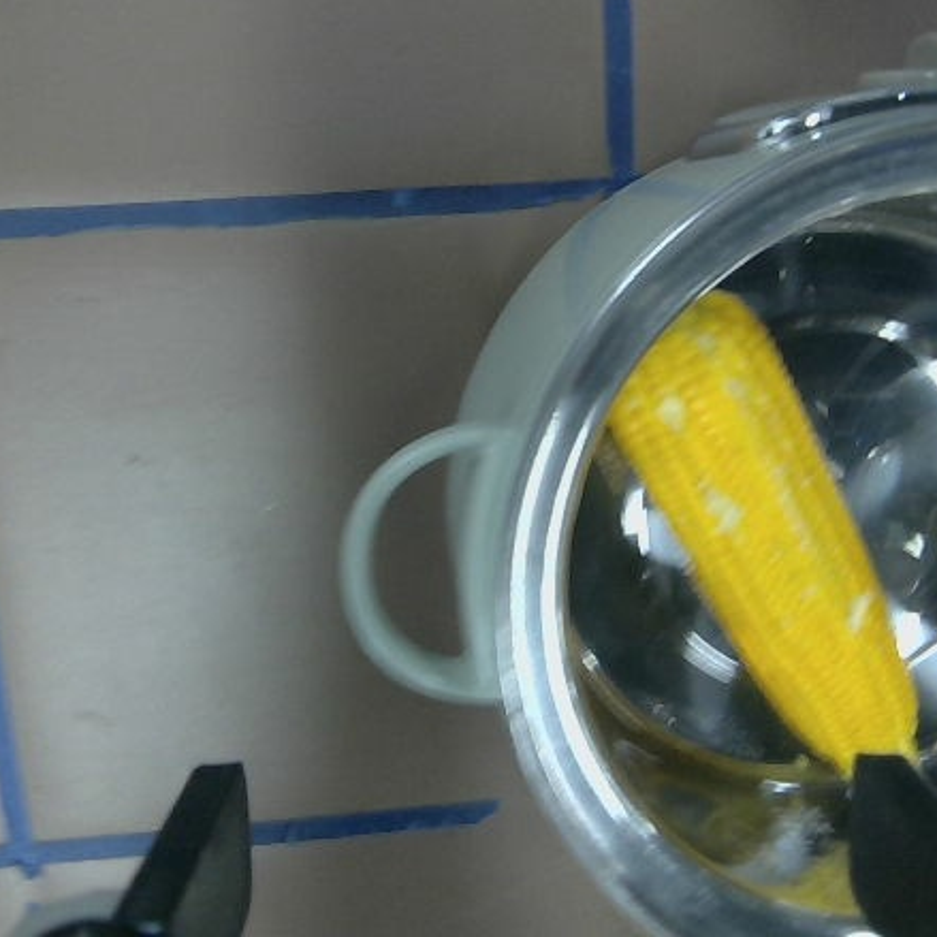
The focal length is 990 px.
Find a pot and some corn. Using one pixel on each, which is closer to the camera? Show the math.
Pot: pixel (925, 231), depth ≈ 34.7 cm
Corn: pixel (707, 415), depth ≈ 31.4 cm
Compare the depths: 31.4 < 34.7
Closer: corn
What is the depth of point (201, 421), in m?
0.384
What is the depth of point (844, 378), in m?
0.372
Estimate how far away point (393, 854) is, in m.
0.423
